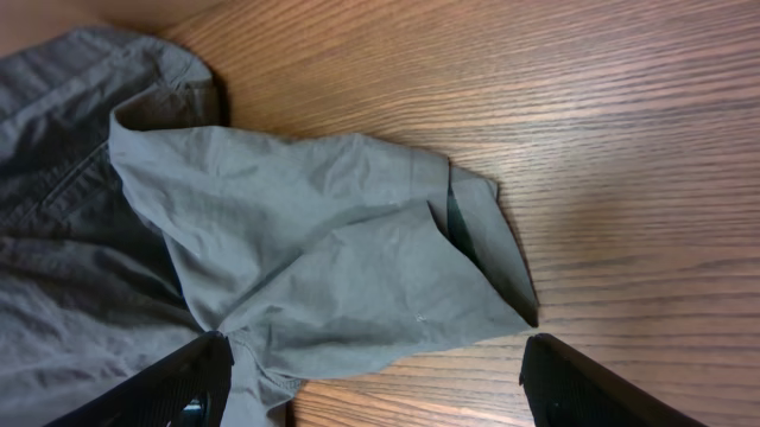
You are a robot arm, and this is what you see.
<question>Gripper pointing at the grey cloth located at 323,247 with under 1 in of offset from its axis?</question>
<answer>no</answer>
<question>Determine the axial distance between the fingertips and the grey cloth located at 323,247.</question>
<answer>Approx. 18.1 cm.</answer>
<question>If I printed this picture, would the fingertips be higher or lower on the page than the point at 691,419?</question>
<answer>Higher.</answer>
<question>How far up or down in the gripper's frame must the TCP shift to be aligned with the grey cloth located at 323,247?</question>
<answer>Down by 7.4 cm.</answer>
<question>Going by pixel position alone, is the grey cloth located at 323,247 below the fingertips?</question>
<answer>No.</answer>
